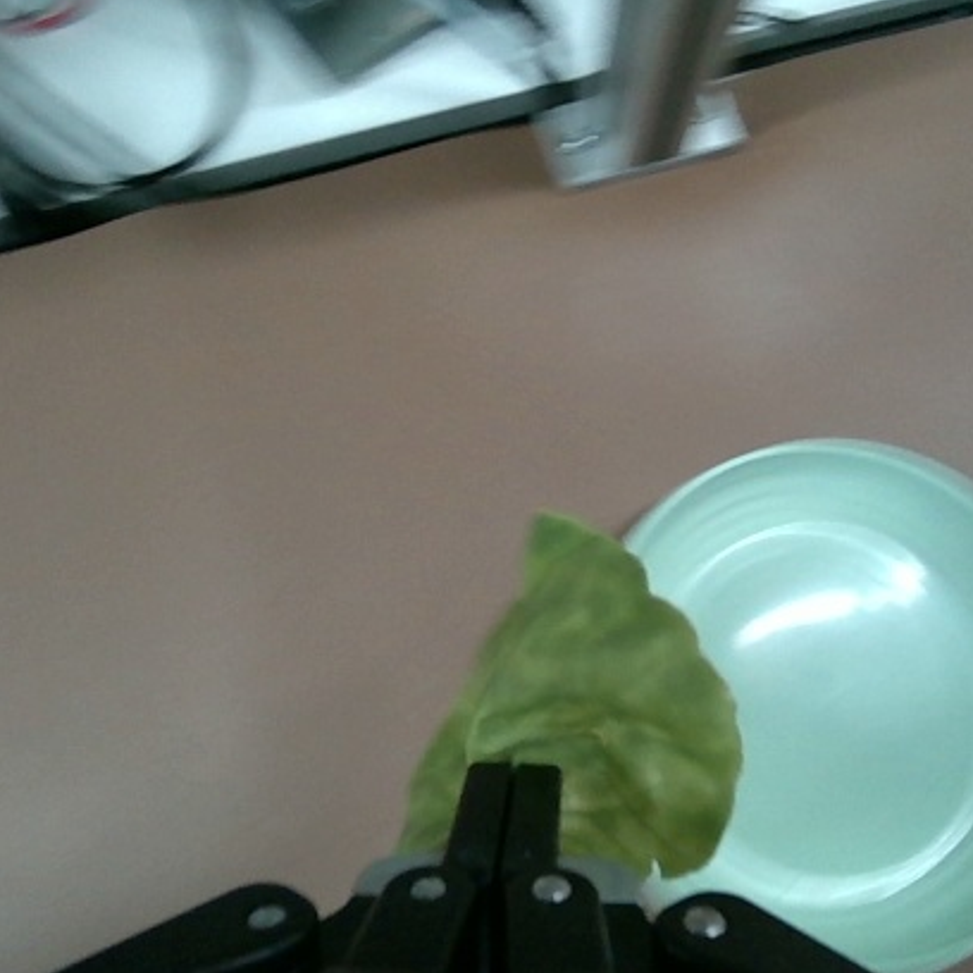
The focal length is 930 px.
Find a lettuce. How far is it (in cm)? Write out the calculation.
Pixel: (597, 714)
Opposite edges: (467, 681), (731, 808)
Span in the image = √((731 - 467)² + (808 - 681)²) = 293 px
Actual span ≈ 5.3 cm
Distance = focal length · actual span / span in the image = 930 · 5.3 / 293 = 16.8 cm
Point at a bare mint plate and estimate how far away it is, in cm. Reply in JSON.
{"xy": [897, 678], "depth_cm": 36.7}
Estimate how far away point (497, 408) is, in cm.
38.6
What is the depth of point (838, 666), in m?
0.365
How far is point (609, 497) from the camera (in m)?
0.381
